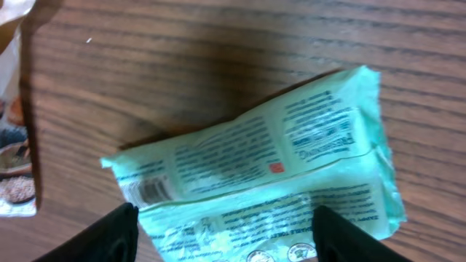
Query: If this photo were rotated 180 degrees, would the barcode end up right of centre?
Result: Yes.
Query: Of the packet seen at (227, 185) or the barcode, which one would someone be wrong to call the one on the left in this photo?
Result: The packet.
